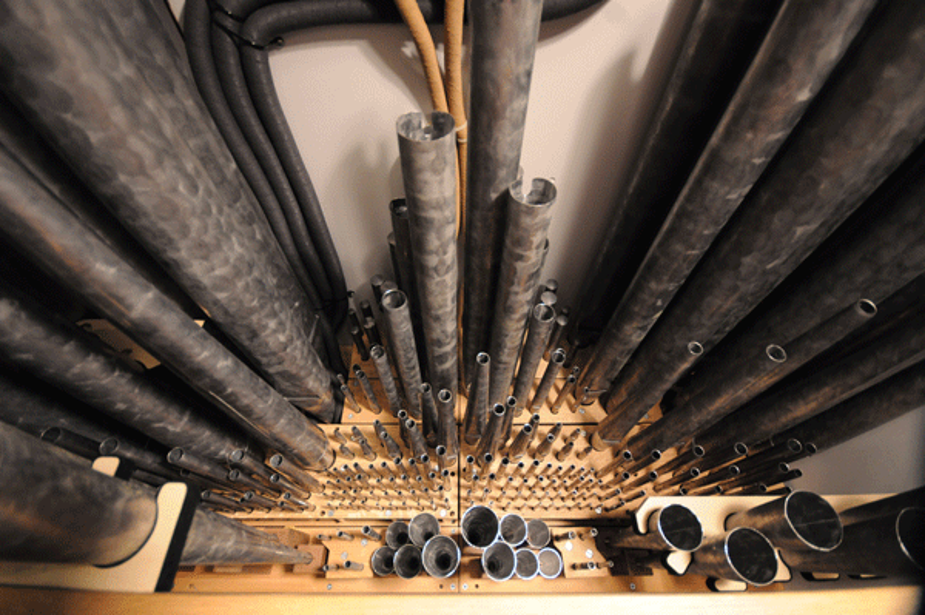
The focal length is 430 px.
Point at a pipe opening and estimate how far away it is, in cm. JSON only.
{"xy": [813, 520], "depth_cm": 67.0}
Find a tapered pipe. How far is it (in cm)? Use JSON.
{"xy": [433, 235], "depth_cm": 73.4}
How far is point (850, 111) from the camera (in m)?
0.564
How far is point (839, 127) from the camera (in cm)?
57.6
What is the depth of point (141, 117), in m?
0.576
